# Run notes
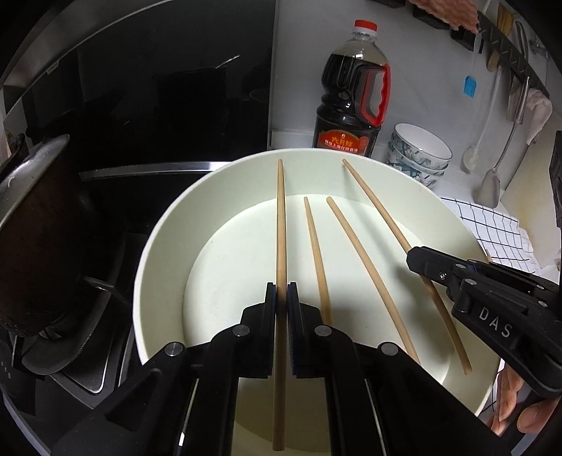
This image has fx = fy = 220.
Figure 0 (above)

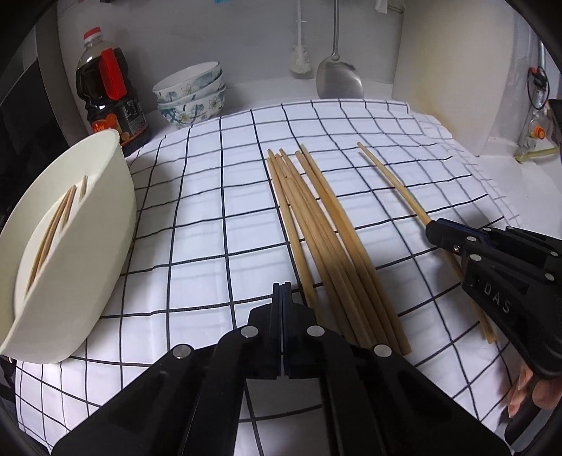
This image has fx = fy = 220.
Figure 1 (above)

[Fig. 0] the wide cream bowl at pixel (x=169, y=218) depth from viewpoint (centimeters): 14.1
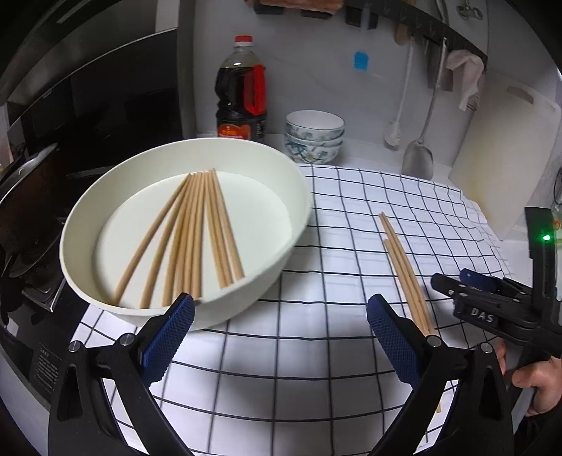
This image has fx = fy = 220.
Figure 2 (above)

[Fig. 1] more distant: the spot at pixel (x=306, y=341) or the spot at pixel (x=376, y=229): spot at pixel (x=376, y=229)
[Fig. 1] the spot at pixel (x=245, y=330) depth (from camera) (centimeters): 7.8
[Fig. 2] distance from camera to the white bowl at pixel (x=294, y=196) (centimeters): 24.5
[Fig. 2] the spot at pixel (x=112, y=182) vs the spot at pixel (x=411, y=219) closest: spot at pixel (x=112, y=182)
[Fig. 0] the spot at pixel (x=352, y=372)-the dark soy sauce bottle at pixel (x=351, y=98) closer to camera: spot at pixel (x=352, y=372)
